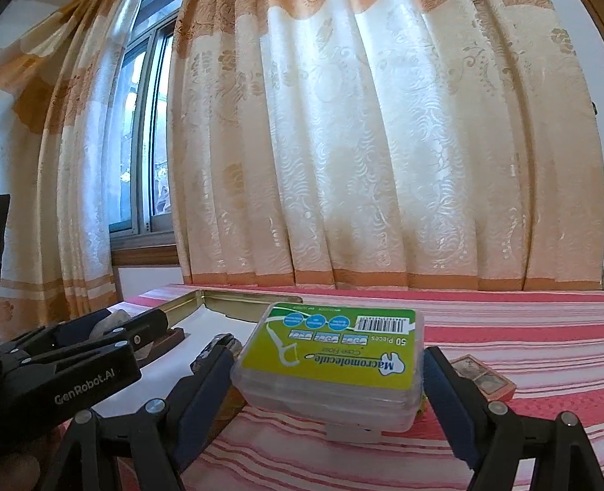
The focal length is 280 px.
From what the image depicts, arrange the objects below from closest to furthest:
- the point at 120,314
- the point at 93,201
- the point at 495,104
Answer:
1. the point at 120,314
2. the point at 495,104
3. the point at 93,201

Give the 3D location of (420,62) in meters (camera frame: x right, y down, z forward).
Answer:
(0.225, -0.378, 0.436)

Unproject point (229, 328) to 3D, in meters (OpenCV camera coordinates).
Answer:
(-0.107, 0.118, 0.382)

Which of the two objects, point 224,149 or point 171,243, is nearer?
point 224,149

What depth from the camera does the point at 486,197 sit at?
1.502ft

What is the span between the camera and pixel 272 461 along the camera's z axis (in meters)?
0.15

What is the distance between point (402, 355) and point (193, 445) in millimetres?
81

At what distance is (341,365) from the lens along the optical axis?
9.7 cm

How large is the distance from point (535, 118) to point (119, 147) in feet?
4.29

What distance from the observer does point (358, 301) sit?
1.606ft

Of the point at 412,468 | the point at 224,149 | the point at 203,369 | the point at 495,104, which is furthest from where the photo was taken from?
the point at 224,149

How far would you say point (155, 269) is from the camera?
83.7 cm

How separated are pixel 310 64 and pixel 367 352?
667 mm

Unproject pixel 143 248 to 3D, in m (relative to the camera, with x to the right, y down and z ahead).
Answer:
(-0.547, -0.002, 0.848)

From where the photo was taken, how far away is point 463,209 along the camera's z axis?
46.7cm

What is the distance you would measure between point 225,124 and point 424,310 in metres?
0.59

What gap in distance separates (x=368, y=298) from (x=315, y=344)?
41.9 centimetres

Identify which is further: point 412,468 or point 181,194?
point 181,194

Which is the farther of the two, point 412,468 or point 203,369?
point 412,468

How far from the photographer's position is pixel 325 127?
0.57 meters

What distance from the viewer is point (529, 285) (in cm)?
43.4

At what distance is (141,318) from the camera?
14.8 cm

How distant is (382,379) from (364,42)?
2.109 feet
